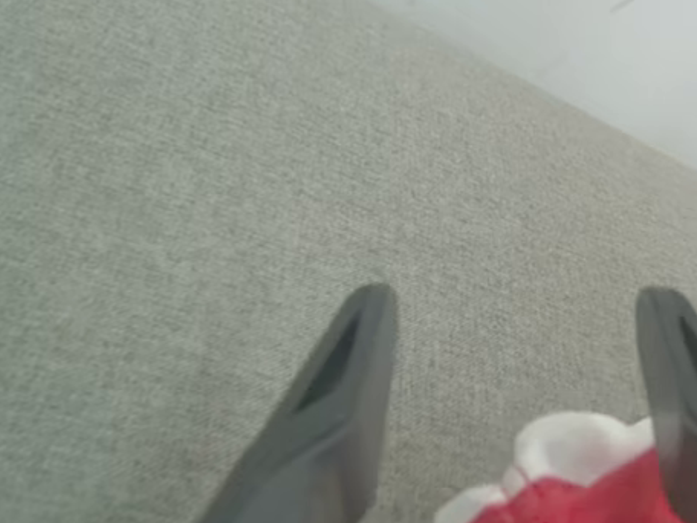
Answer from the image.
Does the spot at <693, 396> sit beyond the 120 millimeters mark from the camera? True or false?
false
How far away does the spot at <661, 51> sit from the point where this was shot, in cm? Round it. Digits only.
49
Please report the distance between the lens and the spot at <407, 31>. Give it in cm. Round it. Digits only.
30
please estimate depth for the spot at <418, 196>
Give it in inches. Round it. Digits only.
9
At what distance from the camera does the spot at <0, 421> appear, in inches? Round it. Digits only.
5
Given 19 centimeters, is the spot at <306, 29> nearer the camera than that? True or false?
false
